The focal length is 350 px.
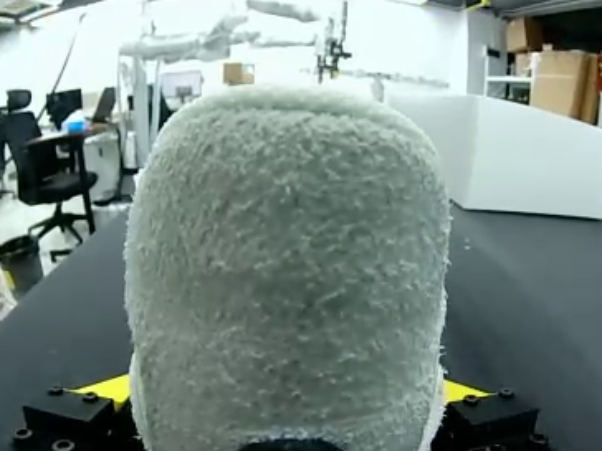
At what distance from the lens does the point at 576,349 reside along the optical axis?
0.157 metres

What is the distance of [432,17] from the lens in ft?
13.014

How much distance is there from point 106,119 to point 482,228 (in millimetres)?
2238

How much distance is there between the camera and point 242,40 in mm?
2100

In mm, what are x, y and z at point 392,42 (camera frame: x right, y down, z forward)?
(1210, -2407, 4024)

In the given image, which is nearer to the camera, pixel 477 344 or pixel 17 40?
pixel 477 344

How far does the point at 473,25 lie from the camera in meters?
3.972

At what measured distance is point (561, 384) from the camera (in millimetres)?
133

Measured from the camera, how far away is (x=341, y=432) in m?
0.055

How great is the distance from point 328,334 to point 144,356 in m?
0.035

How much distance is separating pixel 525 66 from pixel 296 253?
4941 millimetres

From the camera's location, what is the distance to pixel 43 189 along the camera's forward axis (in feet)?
5.708

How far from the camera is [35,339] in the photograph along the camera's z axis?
15.1cm

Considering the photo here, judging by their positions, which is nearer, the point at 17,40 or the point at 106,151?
the point at 106,151

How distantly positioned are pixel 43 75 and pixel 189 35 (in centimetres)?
396.9

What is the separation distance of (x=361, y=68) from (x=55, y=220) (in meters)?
3.619

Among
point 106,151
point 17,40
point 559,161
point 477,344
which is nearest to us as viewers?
point 477,344

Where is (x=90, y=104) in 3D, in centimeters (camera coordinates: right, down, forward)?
(-283.7, -171.0, 396.2)

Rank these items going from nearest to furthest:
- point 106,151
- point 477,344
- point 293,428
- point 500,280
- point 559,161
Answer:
point 293,428, point 477,344, point 500,280, point 559,161, point 106,151

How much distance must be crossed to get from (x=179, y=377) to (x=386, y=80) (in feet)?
14.191

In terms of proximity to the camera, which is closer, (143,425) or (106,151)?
(143,425)

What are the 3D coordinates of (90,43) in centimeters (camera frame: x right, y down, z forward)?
(-286.3, -260.5, 374.5)

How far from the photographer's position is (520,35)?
3.468 metres
